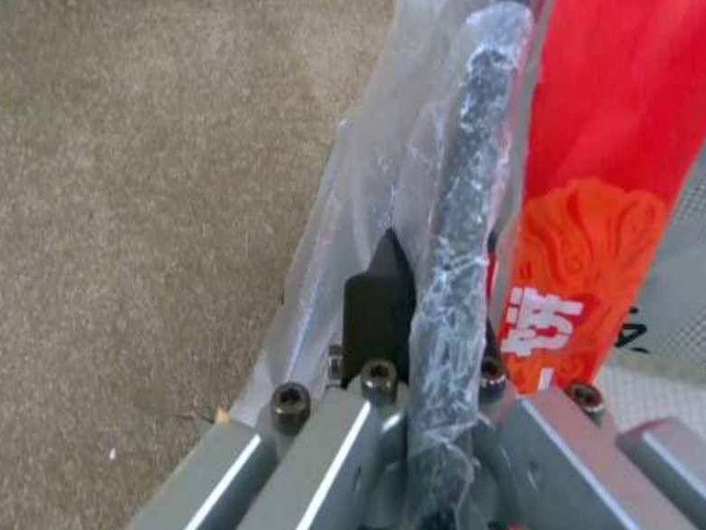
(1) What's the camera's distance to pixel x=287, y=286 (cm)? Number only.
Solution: 36.9
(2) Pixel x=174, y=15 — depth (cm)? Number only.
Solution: 41.0
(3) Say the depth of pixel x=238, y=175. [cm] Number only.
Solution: 38.5
